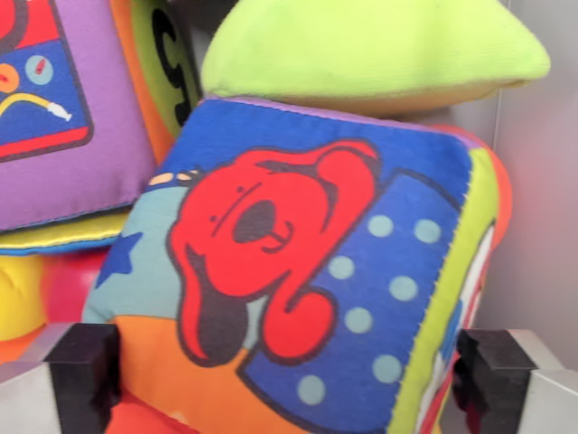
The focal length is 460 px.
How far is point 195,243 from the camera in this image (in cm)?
11.2

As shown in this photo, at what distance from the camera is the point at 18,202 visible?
144 millimetres

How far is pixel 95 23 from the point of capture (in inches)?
5.10

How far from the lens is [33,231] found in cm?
15.4

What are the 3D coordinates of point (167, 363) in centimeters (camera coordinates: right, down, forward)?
(-3.0, 3.4, 10.7)

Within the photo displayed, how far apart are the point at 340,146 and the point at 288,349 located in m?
0.05

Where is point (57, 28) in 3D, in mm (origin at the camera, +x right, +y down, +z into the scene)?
(-66, -52, 127)

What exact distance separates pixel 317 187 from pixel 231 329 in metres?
0.04

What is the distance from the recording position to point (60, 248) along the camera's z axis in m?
0.15

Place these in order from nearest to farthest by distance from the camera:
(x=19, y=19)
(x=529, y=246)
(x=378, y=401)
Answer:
(x=378, y=401) → (x=19, y=19) → (x=529, y=246)

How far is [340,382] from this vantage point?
9.8 centimetres

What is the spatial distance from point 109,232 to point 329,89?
0.09 meters

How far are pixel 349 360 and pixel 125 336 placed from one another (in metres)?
0.05

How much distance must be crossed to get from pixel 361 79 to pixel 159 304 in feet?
0.26

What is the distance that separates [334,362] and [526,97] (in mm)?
129

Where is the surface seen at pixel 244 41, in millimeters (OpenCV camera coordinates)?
(-14, -49, 127)

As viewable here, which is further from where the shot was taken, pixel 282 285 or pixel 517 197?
pixel 517 197

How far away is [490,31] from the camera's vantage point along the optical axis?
12.2cm

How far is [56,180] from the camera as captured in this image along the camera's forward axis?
0.463 feet

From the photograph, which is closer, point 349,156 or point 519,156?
point 349,156

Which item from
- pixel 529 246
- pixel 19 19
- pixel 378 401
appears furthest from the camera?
pixel 529 246

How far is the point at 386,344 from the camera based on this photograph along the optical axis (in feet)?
0.32

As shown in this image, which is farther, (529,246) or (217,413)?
(529,246)
